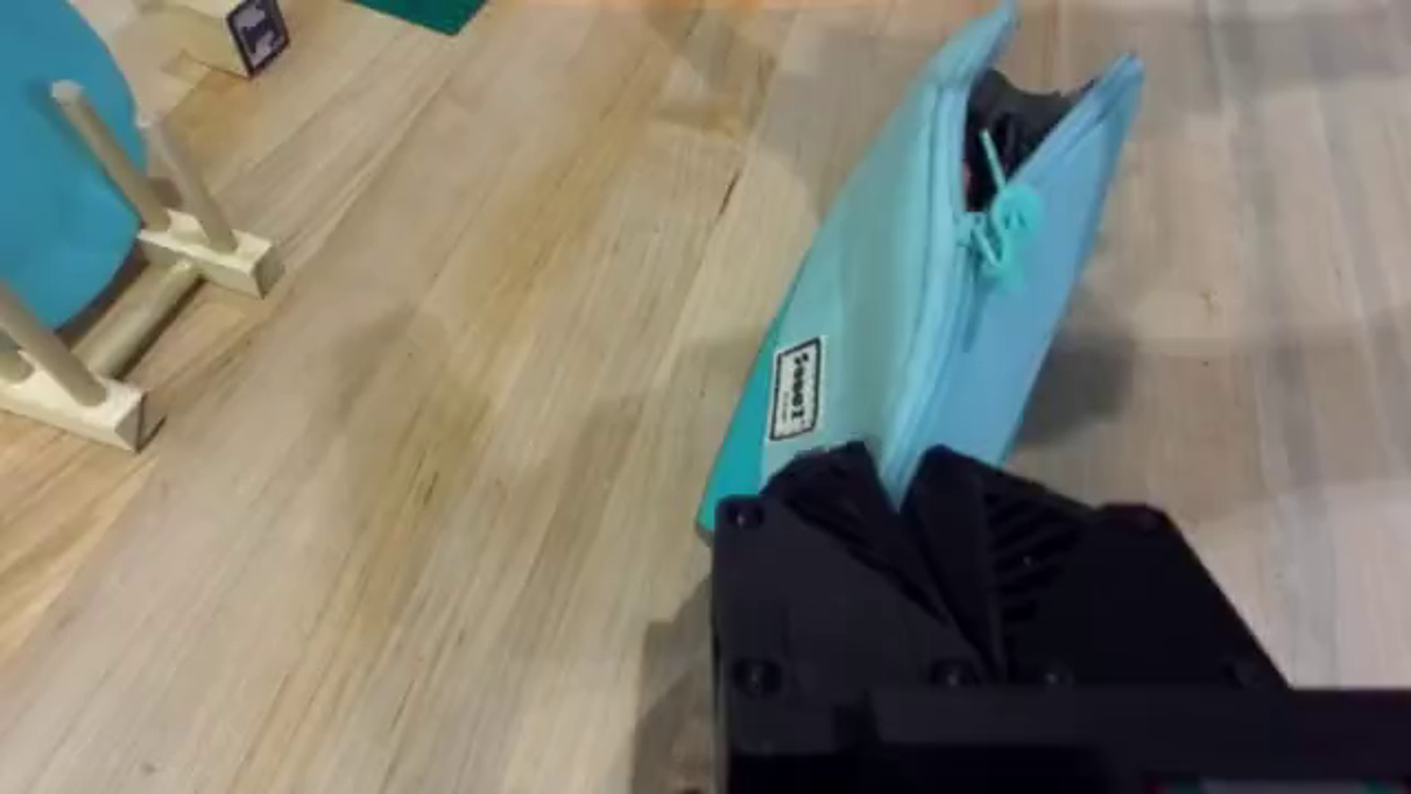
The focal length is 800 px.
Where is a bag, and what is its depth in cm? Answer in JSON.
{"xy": [909, 338], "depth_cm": 20.8}
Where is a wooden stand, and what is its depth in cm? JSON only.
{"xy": [60, 389], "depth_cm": 24.2}
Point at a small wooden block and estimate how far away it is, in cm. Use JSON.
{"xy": [243, 272], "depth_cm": 27.7}
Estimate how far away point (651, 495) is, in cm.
26.7
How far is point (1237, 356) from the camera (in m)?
0.331
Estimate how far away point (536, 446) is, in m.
0.271
